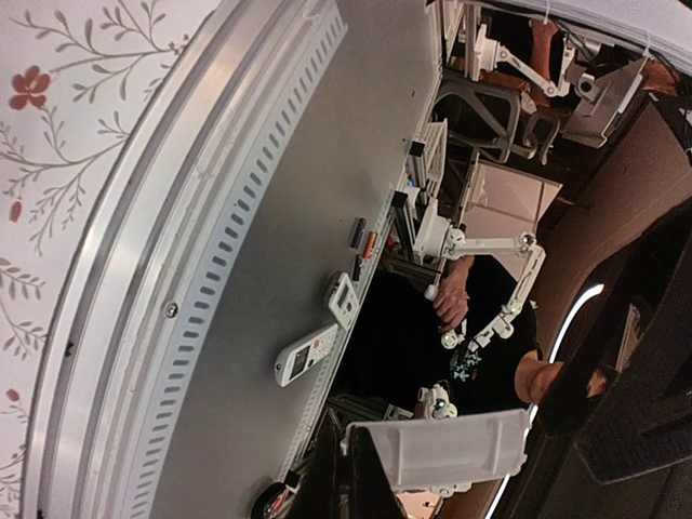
**Question:** Work out how far point (201,146) is from point (386,394). I need it in metres. Number only.
**Answer:** 0.99

**Question:** Work out how far point (111,460) is from point (584,94). I need it in metres. Number only.
**Answer:** 0.93

**Question:** Work out how far point (188,92) is from point (54,318). I need it in metres. Number only.
**Answer:** 0.14

**Question:** Less than 0.6 m from the camera: is that where point (386,394) is?
**Answer:** No

**Question:** Is the distance from the camera to point (252,256) smaller than the distance from the camera to point (584,94)?
**Answer:** Yes

**Question:** How far away from the viewer does point (54,318) sit (metres)? Number only.
**Answer:** 0.14

**Question:** Range to point (188,92) (metres)? Number only.
**Answer:** 0.18

**Question:** Camera-to-point (111,460) range (metres)? Number only.
**Answer:** 0.19

